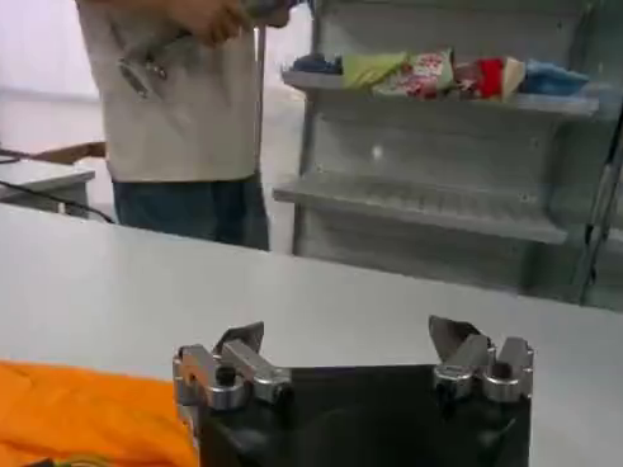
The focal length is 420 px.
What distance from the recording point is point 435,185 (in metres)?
1.569

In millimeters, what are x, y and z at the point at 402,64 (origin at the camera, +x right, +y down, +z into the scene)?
(255, -470, 1159)

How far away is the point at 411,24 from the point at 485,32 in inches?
10.05

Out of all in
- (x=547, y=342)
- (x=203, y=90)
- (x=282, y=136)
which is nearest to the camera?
(x=547, y=342)

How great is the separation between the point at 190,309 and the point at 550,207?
1330 millimetres

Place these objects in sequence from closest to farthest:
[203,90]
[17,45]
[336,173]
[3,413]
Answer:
[3,413] < [203,90] < [336,173] < [17,45]

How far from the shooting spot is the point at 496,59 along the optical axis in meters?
1.108

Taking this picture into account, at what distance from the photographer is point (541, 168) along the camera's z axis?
144.4 cm

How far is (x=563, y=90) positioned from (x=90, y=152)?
183.3cm

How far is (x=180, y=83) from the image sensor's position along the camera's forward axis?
33.84 inches

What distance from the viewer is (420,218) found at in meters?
1.262

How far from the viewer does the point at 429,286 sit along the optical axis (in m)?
0.583

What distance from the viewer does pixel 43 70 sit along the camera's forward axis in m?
2.287

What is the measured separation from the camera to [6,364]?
0.359 meters

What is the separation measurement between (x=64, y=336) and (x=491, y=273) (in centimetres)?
147.4

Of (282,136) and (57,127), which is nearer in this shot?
(282,136)

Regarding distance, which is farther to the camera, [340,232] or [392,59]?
[340,232]

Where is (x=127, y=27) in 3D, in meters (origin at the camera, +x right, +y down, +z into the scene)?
(-0.341, -0.382, 0.806)

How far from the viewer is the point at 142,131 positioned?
876 mm

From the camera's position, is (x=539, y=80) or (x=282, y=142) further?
(x=282, y=142)

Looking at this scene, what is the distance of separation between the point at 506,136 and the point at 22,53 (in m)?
2.431

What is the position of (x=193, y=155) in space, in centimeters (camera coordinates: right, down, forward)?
(-24.9, -16.5, 91.2)

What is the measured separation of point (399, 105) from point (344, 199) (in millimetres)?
478
